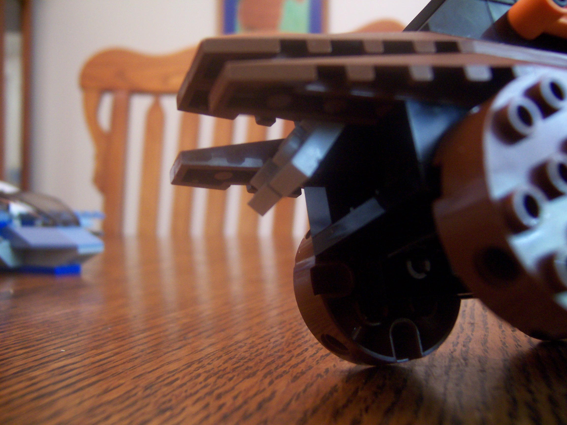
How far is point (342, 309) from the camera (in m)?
0.100
